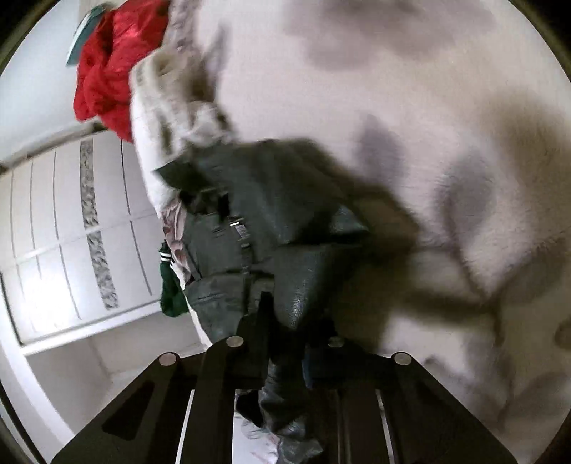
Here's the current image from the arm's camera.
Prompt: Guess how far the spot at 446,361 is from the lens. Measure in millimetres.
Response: 113

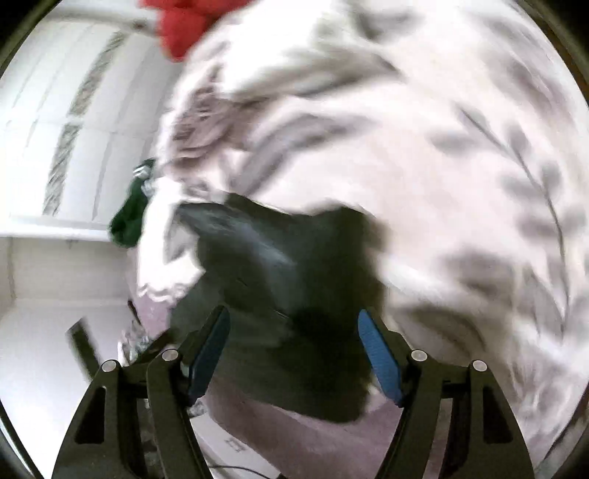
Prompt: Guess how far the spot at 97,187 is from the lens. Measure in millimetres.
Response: 1081

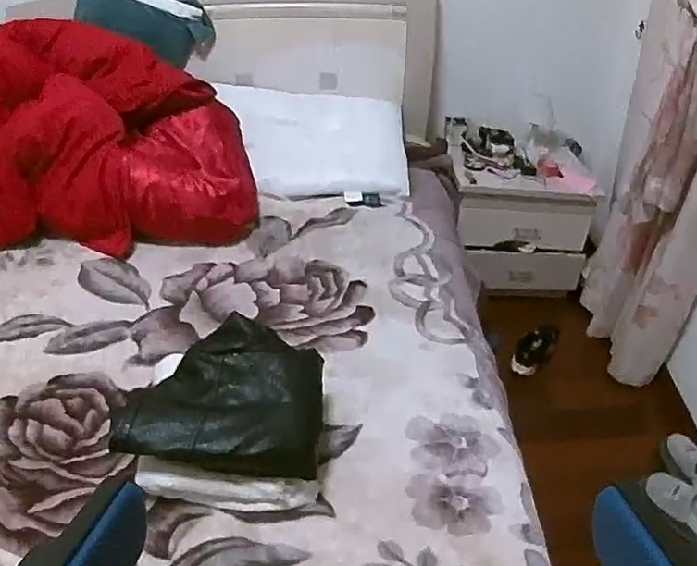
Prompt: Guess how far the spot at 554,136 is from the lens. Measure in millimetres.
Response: 1635

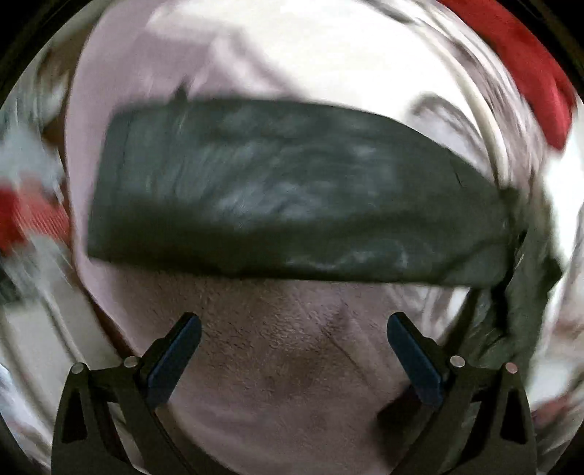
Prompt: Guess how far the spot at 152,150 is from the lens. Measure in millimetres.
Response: 154

